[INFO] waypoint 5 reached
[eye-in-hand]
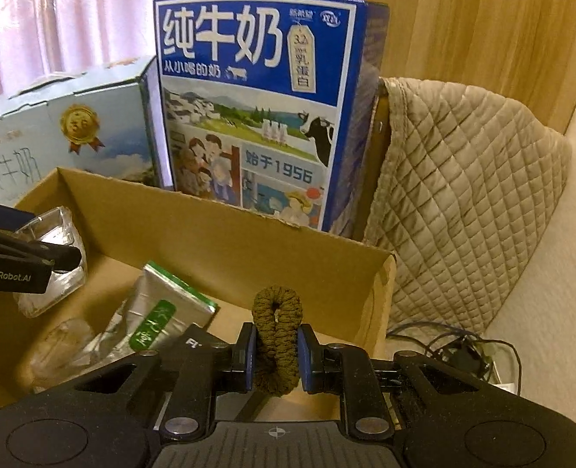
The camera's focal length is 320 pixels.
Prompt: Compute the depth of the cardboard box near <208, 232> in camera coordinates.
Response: About 25.7 cm.

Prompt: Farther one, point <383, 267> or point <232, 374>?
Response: Point <383, 267>.

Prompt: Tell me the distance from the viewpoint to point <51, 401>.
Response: About 5.1 cm.

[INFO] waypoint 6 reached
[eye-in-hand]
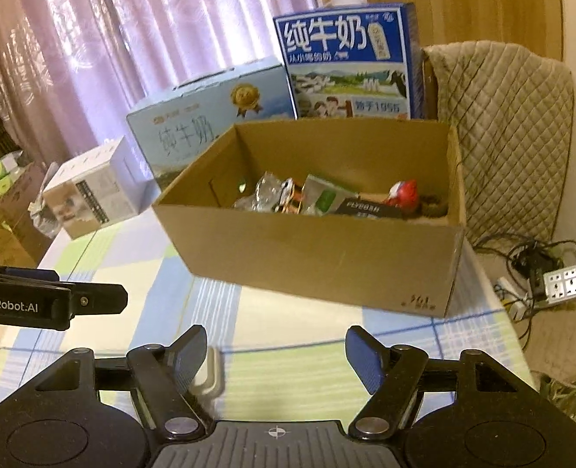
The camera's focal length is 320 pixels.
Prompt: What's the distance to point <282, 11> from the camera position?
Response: About 107.7 cm.

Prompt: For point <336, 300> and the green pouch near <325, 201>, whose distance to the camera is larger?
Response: The green pouch near <325, 201>.

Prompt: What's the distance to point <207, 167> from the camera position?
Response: About 43.9 cm.

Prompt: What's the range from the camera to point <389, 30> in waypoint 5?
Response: About 32.5 cm.

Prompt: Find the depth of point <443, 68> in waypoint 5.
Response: About 35.7 cm.

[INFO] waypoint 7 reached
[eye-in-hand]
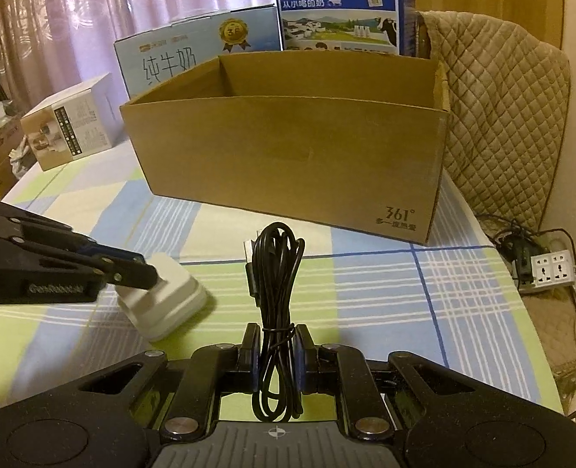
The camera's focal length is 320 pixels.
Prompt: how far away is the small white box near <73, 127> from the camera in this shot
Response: About 49.5 cm.

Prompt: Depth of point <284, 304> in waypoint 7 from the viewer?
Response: About 13.0 cm.

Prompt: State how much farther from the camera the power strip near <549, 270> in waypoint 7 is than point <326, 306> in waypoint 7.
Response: About 27.8 cm.

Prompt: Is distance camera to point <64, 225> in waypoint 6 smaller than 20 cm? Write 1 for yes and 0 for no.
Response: 0

